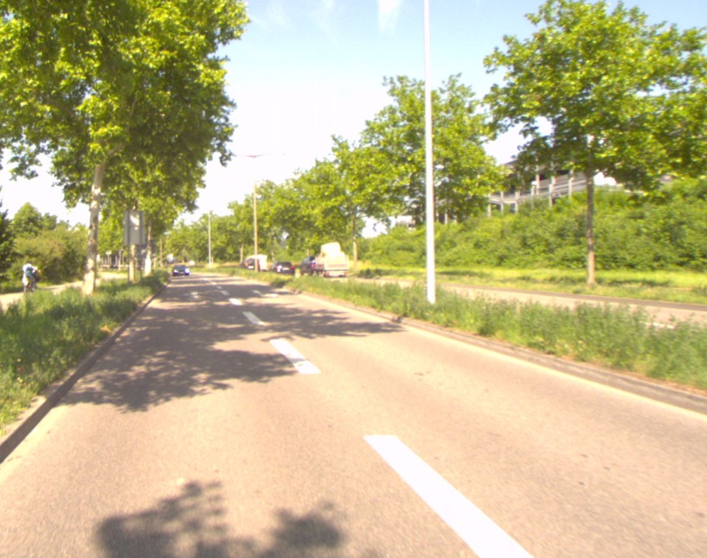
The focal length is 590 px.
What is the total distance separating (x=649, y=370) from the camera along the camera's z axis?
7.76m

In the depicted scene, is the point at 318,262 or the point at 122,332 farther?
the point at 318,262

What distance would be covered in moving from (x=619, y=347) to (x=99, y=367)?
6.88 metres

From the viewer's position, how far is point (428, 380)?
26.9ft

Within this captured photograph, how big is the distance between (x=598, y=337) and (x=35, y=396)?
668 centimetres

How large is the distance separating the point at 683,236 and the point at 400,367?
1304 inches

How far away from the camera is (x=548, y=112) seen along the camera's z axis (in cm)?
2329

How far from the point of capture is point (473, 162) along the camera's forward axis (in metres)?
35.3

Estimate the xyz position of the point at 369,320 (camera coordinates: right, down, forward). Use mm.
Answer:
(215, 1035, 15422)

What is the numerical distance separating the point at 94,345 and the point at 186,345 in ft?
6.43

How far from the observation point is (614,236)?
4126 centimetres

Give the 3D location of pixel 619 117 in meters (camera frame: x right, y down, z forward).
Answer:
(7.75, -5.08, 21.35)

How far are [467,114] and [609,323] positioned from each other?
108 ft

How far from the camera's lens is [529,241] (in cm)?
5196

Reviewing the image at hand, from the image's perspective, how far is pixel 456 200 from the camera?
37782mm

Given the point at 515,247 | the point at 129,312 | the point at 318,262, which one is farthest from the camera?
the point at 515,247

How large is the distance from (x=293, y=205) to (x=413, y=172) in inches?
1131

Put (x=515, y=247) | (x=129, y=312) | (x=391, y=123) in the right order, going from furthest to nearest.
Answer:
1. (x=515, y=247)
2. (x=391, y=123)
3. (x=129, y=312)

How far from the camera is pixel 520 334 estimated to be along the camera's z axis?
10.5 m

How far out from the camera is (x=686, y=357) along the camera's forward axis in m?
7.55

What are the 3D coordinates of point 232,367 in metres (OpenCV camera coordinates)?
(-1.87, 1.35, 8.82)

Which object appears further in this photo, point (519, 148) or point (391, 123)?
point (391, 123)

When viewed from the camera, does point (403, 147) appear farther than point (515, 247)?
No
